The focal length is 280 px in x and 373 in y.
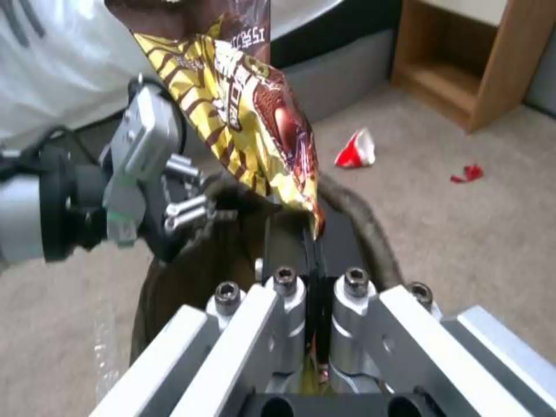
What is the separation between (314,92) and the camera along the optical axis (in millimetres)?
1067

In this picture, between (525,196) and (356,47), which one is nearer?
(525,196)

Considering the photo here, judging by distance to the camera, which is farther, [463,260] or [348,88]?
[348,88]

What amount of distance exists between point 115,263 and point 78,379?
0.227 metres

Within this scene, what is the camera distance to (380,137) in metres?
1.048

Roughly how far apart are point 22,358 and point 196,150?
623 millimetres

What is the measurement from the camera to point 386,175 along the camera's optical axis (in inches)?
36.51

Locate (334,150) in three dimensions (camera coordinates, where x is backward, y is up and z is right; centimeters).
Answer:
(-102.0, 15.5, 20.1)

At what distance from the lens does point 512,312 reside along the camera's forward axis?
61.2 centimetres

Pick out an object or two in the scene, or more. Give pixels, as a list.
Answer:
- wrapper (255, 116)

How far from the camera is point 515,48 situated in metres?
0.917

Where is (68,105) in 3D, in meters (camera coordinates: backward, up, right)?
(-0.735, 0.201, -0.551)

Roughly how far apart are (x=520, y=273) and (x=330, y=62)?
0.753m

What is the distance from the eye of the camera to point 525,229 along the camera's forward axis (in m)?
0.747

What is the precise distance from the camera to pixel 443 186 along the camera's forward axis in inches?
34.47

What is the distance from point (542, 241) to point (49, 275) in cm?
126.4

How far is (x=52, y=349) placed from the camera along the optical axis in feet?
1.975

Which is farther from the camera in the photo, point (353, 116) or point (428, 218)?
point (353, 116)
